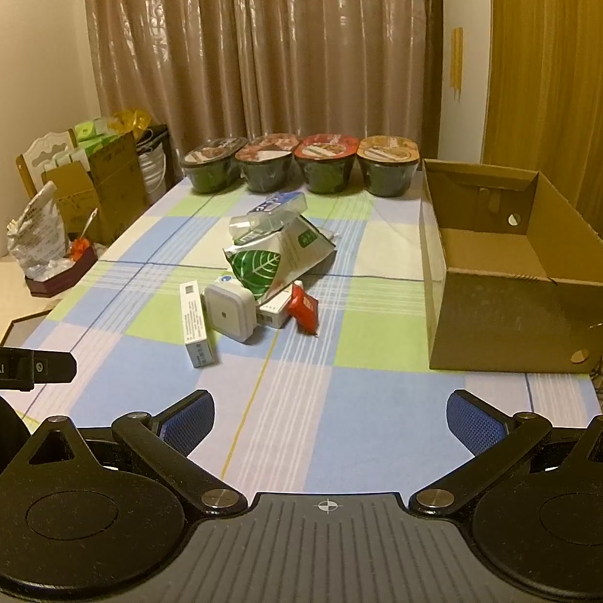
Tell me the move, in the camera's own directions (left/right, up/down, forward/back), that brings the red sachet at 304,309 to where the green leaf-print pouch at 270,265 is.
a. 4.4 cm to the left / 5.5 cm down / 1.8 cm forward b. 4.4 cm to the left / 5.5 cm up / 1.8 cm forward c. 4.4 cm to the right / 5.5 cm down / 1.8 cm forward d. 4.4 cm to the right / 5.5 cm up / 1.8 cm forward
b.
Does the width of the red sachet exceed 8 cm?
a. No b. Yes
a.
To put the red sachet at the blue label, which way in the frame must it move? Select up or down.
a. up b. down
a.
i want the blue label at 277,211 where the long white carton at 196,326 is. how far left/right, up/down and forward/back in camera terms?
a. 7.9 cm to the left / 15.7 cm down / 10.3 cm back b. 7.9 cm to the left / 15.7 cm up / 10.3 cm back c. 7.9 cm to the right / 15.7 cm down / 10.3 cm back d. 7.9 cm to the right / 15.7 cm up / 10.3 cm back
a.
